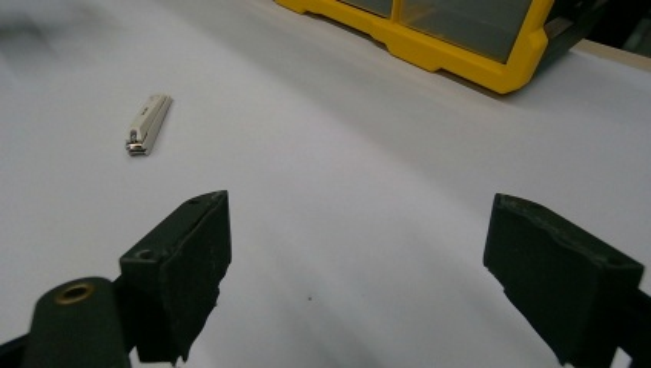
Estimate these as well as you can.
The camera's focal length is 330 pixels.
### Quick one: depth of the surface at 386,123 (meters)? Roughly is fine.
About 0.25 meters

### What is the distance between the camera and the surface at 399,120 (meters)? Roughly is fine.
About 0.26 meters

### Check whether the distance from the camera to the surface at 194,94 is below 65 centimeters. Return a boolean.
True

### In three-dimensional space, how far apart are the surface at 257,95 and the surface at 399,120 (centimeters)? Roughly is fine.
About 12 centimeters

